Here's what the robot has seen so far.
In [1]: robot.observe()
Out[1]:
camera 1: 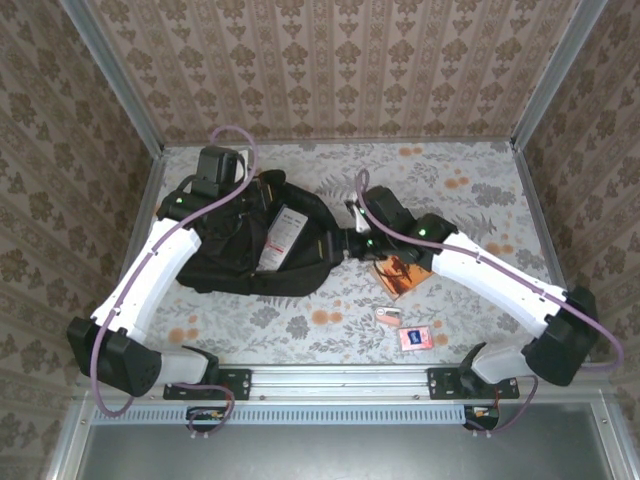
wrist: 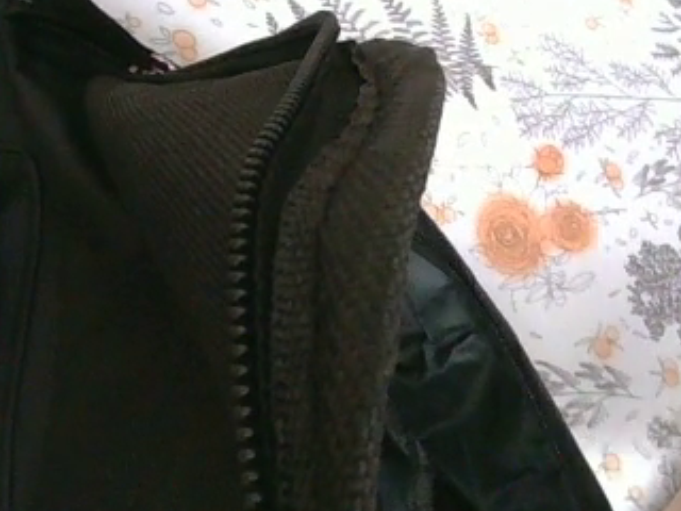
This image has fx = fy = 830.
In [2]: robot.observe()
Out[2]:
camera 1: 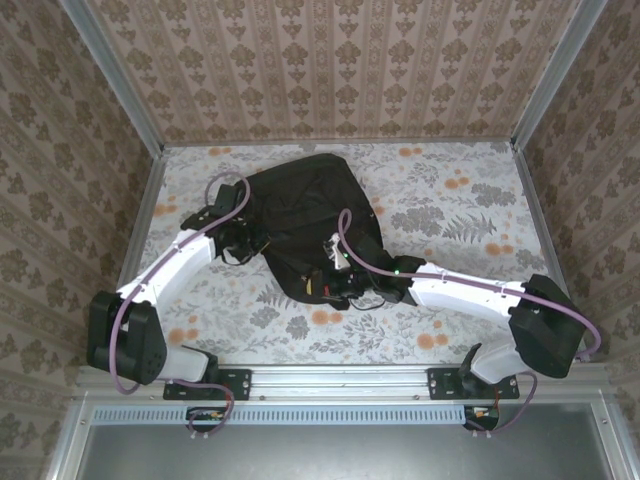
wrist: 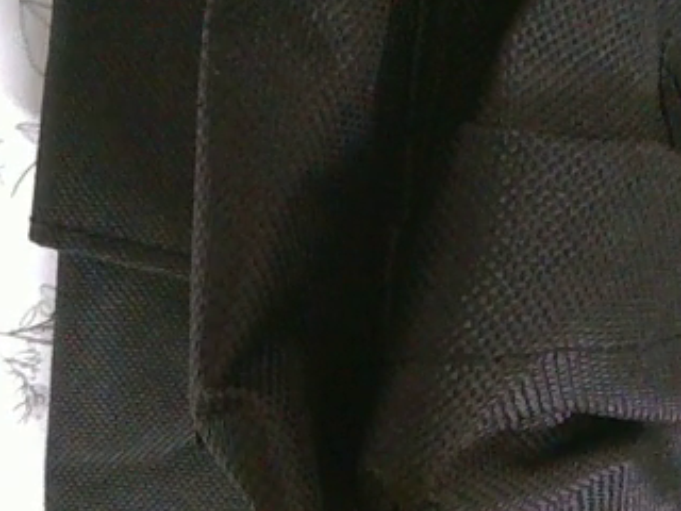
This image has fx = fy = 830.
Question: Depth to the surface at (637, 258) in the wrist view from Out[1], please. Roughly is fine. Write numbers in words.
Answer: forty-eight centimetres

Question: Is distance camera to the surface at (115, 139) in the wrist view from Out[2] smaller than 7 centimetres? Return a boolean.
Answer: false

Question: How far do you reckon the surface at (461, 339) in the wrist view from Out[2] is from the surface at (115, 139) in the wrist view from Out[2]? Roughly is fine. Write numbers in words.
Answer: six centimetres

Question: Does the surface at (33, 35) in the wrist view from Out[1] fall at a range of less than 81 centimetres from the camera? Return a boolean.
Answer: true

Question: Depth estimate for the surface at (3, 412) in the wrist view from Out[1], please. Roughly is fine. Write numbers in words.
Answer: twenty-eight centimetres

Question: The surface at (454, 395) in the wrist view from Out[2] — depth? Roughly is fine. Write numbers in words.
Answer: ten centimetres

